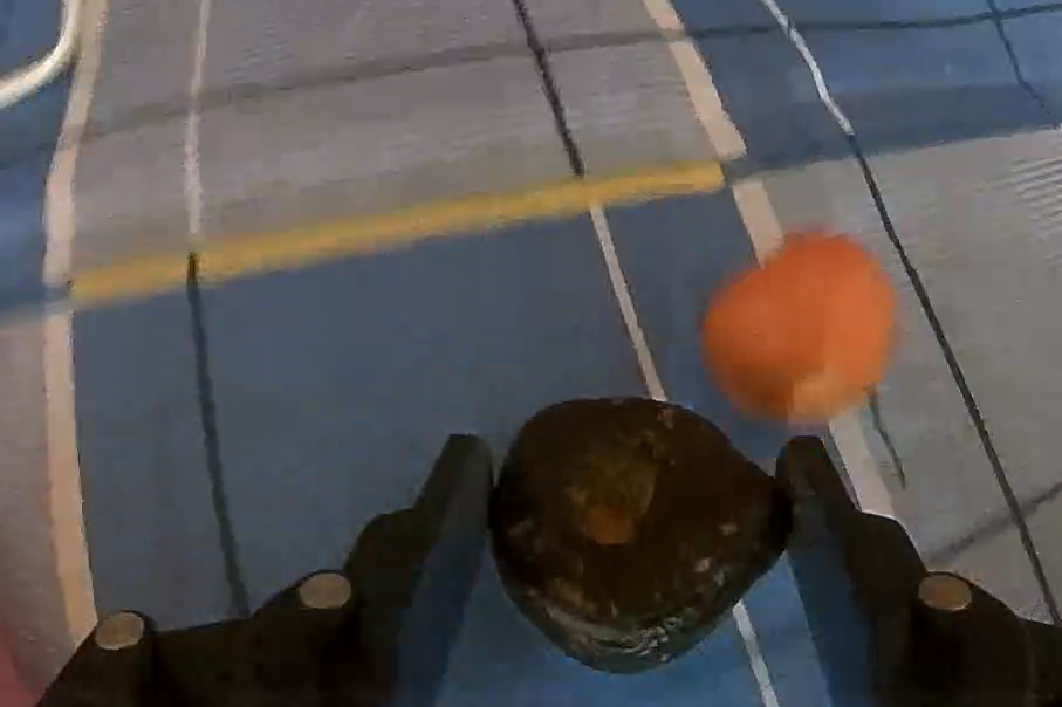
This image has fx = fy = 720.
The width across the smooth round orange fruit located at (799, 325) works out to 40 millimeters.
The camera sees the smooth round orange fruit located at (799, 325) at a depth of 129 millimeters.
